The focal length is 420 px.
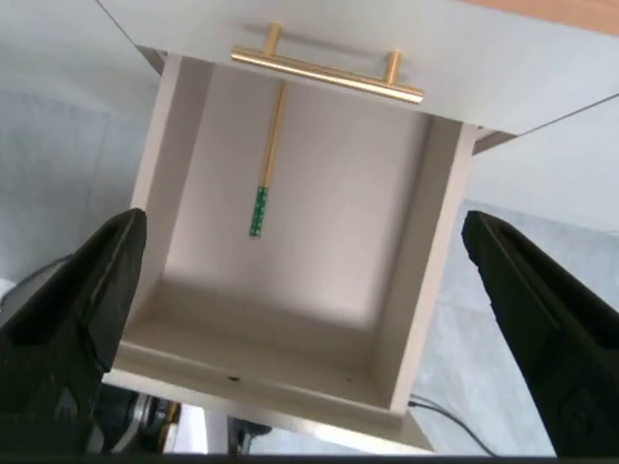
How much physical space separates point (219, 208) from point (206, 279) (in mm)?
106

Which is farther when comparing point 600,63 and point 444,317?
point 444,317

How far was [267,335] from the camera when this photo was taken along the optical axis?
0.61 metres

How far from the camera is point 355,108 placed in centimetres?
59.9

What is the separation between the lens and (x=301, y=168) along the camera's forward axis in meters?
0.60

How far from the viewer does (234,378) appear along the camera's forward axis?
480 mm

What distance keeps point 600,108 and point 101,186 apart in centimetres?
95.1

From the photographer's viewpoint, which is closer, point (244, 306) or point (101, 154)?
point (244, 306)

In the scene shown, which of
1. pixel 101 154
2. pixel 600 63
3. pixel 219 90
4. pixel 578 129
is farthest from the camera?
pixel 101 154

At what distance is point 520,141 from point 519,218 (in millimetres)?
564

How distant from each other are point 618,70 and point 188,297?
21.20 inches

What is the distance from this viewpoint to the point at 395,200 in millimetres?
606

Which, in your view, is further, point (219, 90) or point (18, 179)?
point (18, 179)

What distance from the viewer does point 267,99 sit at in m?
0.59

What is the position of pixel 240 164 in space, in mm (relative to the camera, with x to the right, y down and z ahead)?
(-100, -97, 597)

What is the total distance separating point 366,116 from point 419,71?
24.5 centimetres

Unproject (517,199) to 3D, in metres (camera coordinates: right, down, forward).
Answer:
(0.401, -0.064, 0.847)

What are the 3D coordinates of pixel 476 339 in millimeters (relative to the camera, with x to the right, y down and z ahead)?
(390, 254, 1021)

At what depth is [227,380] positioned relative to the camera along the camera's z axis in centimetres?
47.8

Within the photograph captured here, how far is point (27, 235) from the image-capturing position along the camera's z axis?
0.97m

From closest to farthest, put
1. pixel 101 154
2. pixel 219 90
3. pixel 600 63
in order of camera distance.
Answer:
pixel 600 63 < pixel 219 90 < pixel 101 154

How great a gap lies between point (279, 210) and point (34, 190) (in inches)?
28.37

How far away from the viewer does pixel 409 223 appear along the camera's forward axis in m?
0.59
